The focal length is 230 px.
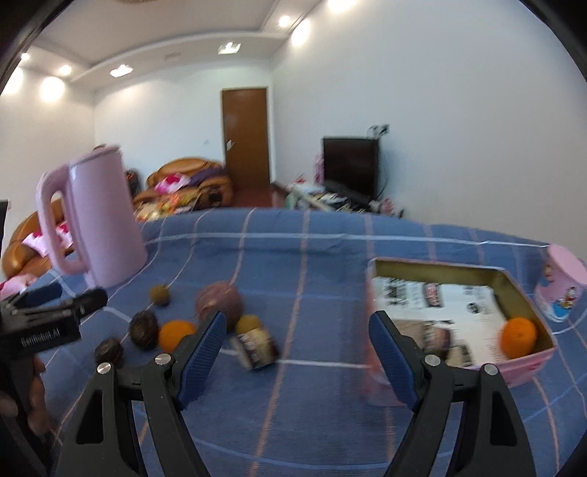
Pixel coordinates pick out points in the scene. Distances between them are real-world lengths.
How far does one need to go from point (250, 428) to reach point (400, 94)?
1.698 m

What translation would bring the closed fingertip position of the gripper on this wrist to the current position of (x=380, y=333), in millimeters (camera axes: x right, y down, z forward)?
(38, 0, -35)

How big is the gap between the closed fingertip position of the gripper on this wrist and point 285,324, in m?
0.101

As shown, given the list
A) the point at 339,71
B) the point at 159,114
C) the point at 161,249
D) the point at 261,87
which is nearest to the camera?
the point at 161,249

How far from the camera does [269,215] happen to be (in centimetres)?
33.6

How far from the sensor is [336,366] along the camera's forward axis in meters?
0.175

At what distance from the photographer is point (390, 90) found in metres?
1.165

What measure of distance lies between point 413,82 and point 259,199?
114.99 inches

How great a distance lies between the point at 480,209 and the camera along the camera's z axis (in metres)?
0.834

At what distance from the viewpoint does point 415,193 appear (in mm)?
1263

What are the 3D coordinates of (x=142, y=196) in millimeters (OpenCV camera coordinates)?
(-2185, -799, 2605)

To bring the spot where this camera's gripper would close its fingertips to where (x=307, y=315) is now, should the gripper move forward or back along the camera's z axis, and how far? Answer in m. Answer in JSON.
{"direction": "forward", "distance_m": 0.105}

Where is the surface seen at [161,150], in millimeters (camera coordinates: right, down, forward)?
(-2445, -1858, 3260)

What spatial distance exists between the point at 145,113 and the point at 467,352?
4750 mm

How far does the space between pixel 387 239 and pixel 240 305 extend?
0.676ft

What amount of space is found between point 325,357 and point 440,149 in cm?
131.3

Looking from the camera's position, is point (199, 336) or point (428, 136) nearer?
point (199, 336)

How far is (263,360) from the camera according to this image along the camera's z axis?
0.538 ft

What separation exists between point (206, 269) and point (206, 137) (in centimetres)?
411.9

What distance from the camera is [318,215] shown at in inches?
12.79

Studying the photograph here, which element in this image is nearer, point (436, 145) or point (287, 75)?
point (436, 145)

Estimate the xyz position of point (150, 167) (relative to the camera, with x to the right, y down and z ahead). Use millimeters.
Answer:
(-2655, -1565, 3298)

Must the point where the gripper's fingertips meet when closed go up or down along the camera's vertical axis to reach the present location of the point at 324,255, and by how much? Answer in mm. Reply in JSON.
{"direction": "up", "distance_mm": 34}

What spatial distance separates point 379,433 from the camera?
0.114 m

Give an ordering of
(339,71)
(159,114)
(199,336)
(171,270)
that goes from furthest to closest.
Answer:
(159,114) → (339,71) → (171,270) → (199,336)

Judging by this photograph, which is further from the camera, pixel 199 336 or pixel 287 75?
pixel 287 75

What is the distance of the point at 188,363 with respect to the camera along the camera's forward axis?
69 mm
